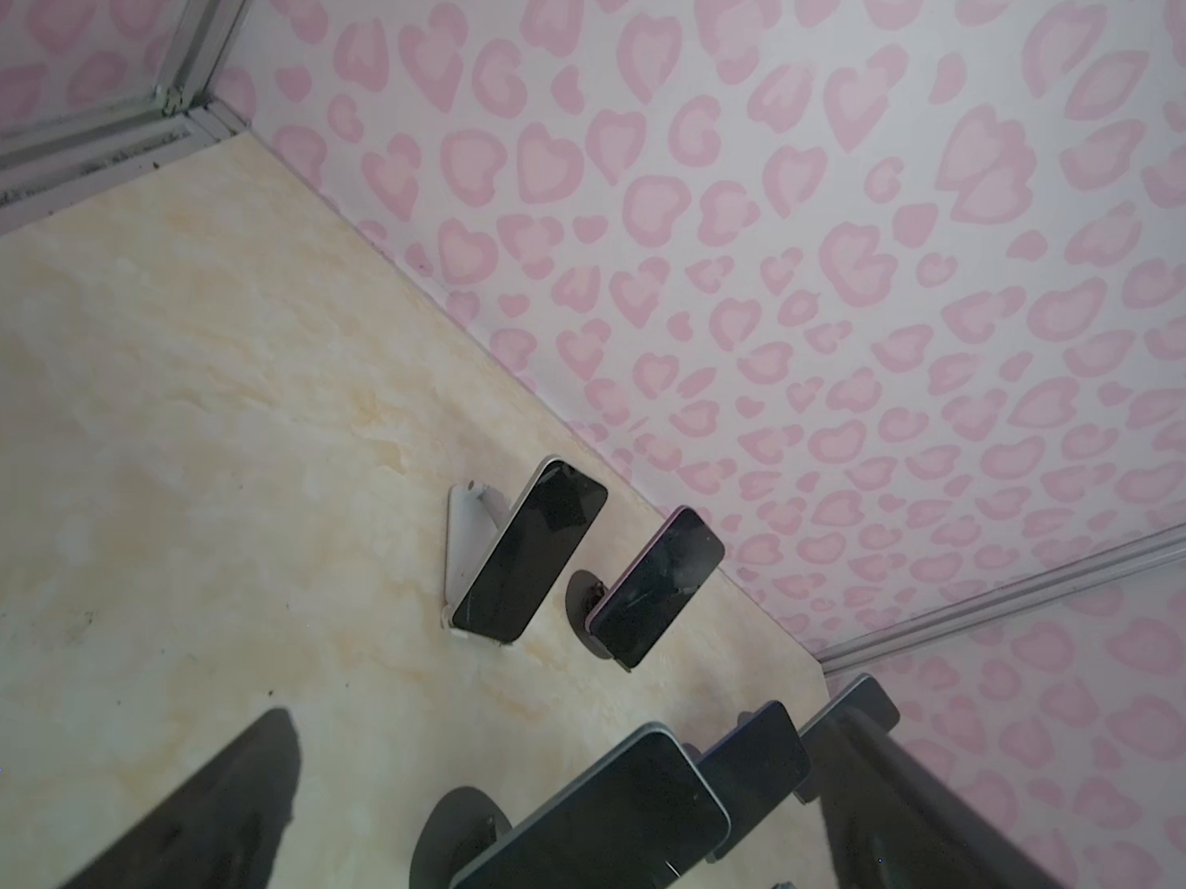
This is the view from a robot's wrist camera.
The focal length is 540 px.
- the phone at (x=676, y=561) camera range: 0.514 metres
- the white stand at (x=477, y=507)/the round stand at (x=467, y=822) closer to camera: The round stand
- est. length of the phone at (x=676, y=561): 0.143 metres
